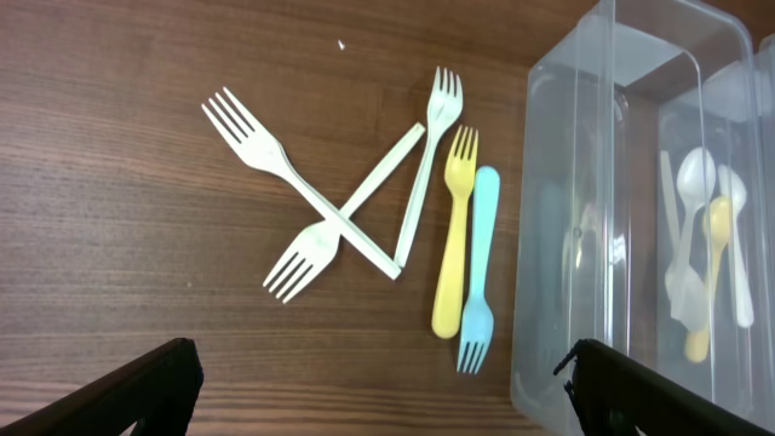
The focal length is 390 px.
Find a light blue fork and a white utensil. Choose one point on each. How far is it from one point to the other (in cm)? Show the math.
Light blue fork: pixel (477, 326), depth: about 28.5 cm
White utensil: pixel (730, 182), depth: about 32.4 cm
Difference in the image plane: about 24.6 cm
Depth difference = 32.4 - 28.5 = 3.9 cm
Straight-line distance = sqrt(difference in the image plane^2 + depth difference^2) = sqrt(24.6^2 + 3.9^2) = 24.9 cm
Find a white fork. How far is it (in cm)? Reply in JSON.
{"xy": [251, 141], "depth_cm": 26.6}
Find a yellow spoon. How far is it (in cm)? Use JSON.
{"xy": [719, 211], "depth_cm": 35.1}
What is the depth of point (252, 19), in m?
0.285
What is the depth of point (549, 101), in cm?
31.5
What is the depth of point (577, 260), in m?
0.251
